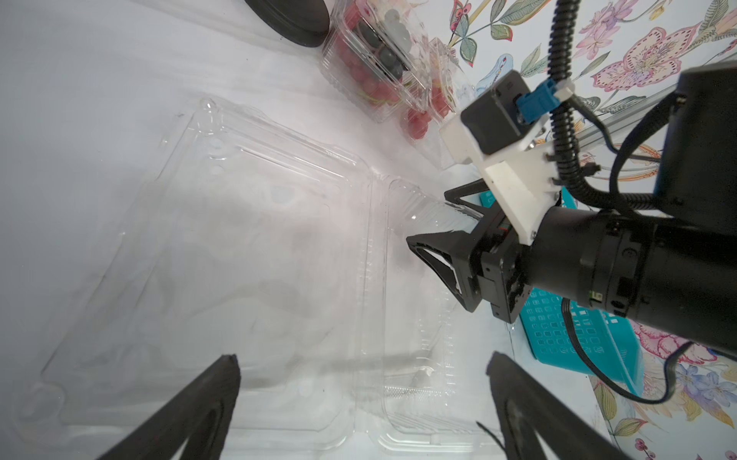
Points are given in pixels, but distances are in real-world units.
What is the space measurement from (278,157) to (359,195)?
83 millimetres

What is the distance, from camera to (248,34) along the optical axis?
23.0 centimetres

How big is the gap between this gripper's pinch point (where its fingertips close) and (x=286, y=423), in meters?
0.09

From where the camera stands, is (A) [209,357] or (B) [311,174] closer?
(A) [209,357]

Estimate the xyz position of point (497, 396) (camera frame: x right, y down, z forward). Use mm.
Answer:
(46, 57, 91)

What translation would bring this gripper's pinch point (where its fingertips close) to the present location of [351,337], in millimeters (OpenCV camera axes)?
(-10, 29, 99)

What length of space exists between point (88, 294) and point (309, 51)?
0.27 metres

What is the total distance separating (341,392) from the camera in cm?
17.4

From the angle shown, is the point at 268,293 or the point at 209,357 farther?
the point at 268,293

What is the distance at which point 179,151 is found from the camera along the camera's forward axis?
158 mm

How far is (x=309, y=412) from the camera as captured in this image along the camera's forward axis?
0.16 m

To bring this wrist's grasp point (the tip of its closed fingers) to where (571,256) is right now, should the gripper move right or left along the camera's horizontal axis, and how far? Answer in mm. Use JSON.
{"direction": "right", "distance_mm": 120}

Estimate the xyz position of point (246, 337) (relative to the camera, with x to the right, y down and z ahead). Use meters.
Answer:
(-0.068, 0.061, 0.148)

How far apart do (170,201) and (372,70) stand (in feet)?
0.71

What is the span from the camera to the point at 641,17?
1.437ft

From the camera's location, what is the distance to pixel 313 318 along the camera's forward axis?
0.18 m

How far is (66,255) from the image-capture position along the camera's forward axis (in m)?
0.11

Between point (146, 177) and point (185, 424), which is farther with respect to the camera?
point (146, 177)

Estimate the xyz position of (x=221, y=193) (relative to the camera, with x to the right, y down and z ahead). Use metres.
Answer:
(-0.093, -0.019, 0.167)

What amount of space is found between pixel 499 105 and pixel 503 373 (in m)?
0.11

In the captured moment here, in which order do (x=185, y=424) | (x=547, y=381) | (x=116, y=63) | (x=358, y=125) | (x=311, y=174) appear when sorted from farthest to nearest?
1. (x=547, y=381)
2. (x=358, y=125)
3. (x=311, y=174)
4. (x=116, y=63)
5. (x=185, y=424)

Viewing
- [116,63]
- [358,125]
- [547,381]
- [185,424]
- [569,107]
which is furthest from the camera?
[547,381]

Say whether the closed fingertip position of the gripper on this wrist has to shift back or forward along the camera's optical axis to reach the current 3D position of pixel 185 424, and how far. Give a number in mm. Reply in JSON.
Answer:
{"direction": "back", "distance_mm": 26}

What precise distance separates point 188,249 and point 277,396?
93mm

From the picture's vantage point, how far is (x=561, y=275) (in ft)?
0.51

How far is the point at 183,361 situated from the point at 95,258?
0.06 meters

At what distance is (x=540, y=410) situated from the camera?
6.9 centimetres
